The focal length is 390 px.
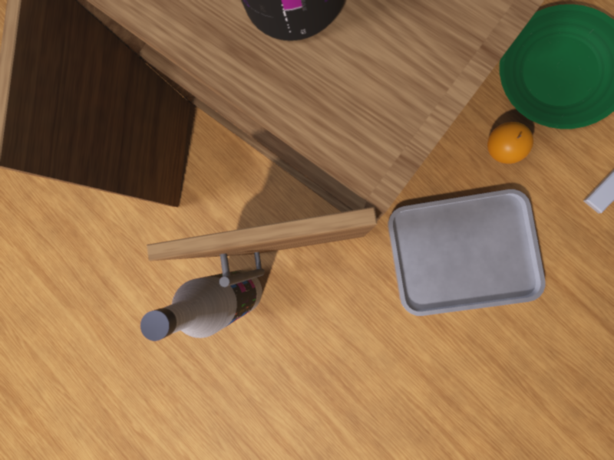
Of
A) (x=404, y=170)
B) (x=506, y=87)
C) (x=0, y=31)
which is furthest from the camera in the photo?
(x=0, y=31)

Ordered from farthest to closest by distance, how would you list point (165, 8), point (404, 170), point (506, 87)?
point (506, 87) > point (165, 8) > point (404, 170)

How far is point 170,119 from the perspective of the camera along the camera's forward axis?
64.0 centimetres

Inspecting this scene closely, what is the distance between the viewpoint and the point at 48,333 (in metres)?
0.722

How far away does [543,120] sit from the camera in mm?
621

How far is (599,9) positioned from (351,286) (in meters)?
0.608

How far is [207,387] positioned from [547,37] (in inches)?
32.35

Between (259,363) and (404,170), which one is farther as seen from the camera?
(259,363)

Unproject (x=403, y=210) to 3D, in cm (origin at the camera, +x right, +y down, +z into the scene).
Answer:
(15.8, -3.2, 63.9)

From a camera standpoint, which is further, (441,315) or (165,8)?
(441,315)

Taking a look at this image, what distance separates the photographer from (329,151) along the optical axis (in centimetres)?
31.1

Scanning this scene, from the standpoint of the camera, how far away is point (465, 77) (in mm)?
301

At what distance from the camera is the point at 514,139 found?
23.06 inches

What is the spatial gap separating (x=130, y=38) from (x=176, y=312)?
1.152 feet

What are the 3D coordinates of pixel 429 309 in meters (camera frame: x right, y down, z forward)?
(0.200, 0.130, 0.638)

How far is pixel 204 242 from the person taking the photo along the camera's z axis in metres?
0.320

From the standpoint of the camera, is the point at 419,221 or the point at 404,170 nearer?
the point at 404,170

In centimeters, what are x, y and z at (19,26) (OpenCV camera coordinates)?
(-25.9, -18.4, 35.2)

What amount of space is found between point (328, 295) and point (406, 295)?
0.129 meters

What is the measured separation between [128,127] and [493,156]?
1.786 feet

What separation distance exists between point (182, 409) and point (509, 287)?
1.945 feet

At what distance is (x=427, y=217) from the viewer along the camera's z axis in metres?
0.650

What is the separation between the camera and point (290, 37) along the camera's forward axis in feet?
1.011
